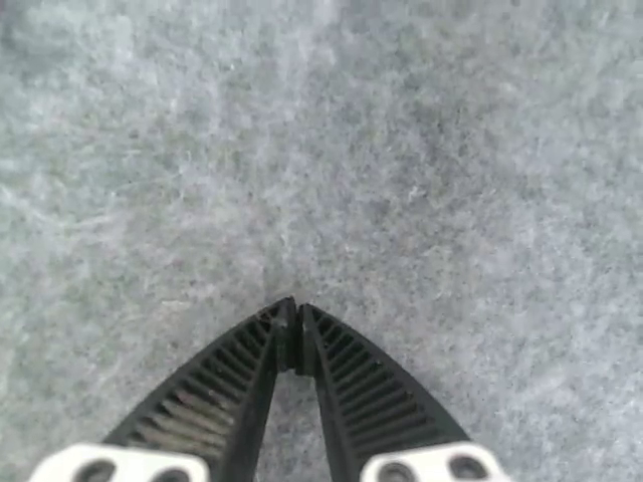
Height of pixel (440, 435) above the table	4.5 centimeters.
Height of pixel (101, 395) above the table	0.0 centimeters.
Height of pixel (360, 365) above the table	2.2 centimeters.
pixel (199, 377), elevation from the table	2.1 centimeters.
